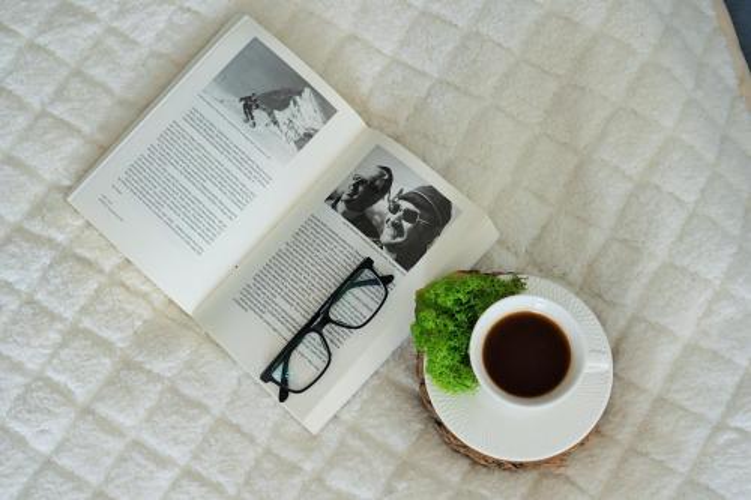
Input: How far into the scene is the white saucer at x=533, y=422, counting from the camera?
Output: It's roughly 102.1 cm from the lens.
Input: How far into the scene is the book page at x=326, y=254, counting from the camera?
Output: It's roughly 109.3 cm from the lens.
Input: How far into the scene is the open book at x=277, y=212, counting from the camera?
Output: It's roughly 110.2 cm from the lens.
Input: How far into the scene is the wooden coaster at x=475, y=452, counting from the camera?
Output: It's roughly 105.0 cm from the lens.
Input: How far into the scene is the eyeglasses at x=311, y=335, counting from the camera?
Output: It's roughly 107.1 cm from the lens.
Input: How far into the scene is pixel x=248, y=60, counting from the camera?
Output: It's roughly 111.8 cm from the lens.
